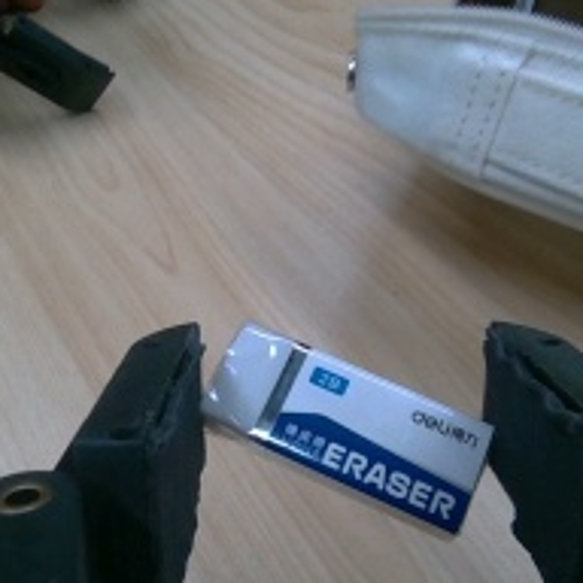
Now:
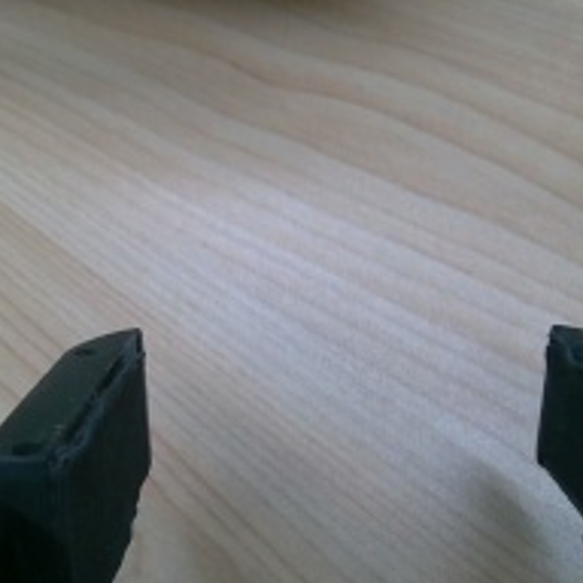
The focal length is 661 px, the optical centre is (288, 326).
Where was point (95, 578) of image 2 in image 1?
on the gripper
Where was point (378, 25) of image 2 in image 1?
out of view
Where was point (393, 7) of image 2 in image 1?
out of view
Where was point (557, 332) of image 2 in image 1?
on the gripper
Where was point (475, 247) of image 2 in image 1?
out of view
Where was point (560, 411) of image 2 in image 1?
on the gripper
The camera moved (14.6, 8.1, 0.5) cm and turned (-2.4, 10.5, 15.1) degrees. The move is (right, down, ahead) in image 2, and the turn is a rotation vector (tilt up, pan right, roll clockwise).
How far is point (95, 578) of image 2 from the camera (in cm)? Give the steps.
Same point in image 1: it moves with the camera, so can't triangulate
Depth by eye ≈ 7.1 cm
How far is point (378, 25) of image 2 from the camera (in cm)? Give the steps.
Same point in image 1: out of view, so can't triangulate
Depth by eye ≈ 18.4 cm
